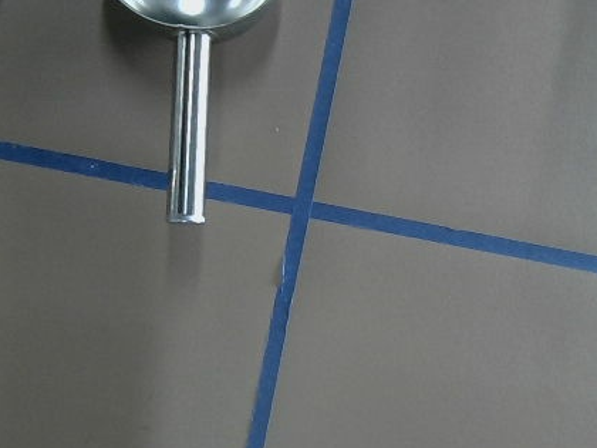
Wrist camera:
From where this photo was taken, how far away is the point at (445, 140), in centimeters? Roughly 38.0 centimeters.
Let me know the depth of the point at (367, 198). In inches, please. Somewhere near 14.9 inches.
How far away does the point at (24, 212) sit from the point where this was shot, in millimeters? Around 365 millimeters.
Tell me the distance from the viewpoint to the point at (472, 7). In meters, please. That's 0.379 meters.
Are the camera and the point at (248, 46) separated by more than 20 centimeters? yes
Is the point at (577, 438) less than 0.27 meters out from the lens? no
